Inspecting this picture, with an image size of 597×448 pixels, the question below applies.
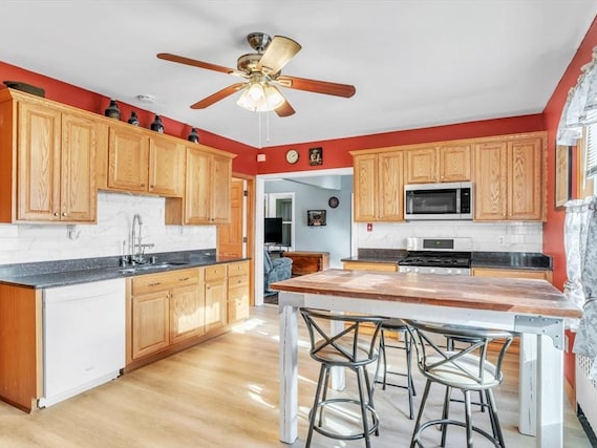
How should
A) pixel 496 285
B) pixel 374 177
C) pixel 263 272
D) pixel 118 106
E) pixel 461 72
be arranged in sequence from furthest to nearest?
pixel 263 272
pixel 374 177
pixel 118 106
pixel 461 72
pixel 496 285

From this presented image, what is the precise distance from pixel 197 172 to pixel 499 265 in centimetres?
357

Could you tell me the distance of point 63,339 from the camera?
2649 millimetres

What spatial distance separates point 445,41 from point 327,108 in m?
1.55

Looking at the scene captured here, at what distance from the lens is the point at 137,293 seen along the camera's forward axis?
3.21 meters

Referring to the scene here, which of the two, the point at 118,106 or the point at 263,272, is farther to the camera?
the point at 263,272

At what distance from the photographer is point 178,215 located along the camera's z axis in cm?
412

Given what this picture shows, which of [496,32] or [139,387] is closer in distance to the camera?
[496,32]

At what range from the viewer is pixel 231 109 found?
3866 millimetres

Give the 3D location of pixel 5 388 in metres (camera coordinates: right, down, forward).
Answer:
(-2.17, 1.22, 2.70)

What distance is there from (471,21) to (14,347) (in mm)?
3855

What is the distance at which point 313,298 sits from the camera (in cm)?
211

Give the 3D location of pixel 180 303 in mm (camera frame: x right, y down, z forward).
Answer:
(-1199, 816, 3667)

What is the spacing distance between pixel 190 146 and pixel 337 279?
2.61 metres

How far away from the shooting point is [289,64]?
2796 millimetres

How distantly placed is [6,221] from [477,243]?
4.56 m

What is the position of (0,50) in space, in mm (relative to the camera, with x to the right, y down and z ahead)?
(-2176, -1266, 2658)

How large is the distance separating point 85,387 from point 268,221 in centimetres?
630

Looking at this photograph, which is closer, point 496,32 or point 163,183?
point 496,32

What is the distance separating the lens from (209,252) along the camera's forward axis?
4.85 meters

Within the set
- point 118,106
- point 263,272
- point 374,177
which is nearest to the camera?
point 118,106

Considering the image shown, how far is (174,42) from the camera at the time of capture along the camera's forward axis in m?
2.50

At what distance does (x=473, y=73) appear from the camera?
2914 millimetres
